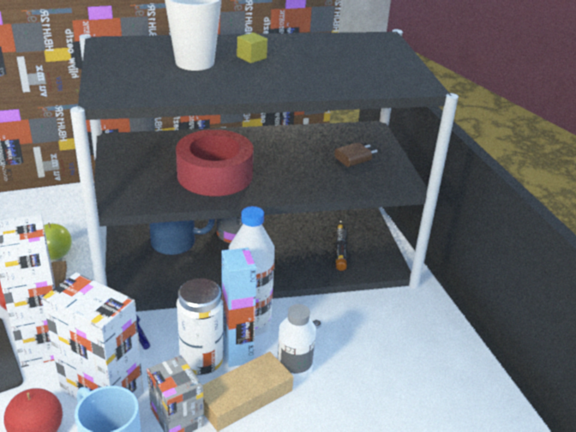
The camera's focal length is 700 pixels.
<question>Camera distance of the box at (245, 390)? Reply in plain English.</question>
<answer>About 93.5cm.</answer>
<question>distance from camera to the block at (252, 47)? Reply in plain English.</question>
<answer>That's 101.5cm.</answer>
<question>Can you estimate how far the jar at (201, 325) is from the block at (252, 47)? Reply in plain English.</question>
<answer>Around 40.1cm, point to point.</answer>
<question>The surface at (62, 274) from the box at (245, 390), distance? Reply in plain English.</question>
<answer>~38.6cm</answer>
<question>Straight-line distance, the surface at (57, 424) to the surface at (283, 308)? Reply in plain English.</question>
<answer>Looks like 38.2cm.</answer>
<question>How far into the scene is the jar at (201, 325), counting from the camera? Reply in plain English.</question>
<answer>Roughly 93.2cm.</answer>
